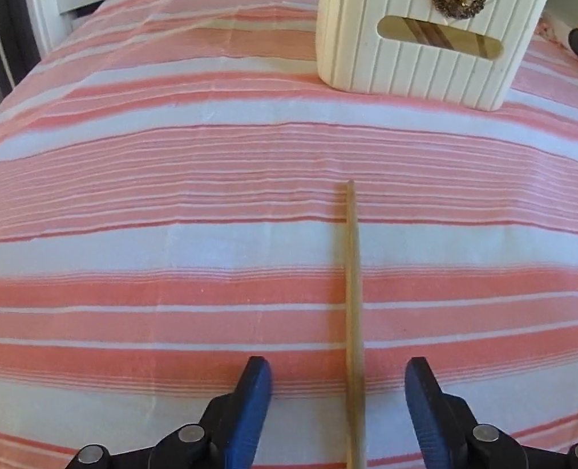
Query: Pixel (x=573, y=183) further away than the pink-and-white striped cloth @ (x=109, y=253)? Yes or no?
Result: Yes.
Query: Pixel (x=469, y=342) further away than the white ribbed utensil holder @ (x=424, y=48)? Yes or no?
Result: No.
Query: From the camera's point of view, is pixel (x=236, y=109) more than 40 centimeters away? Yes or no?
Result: No.
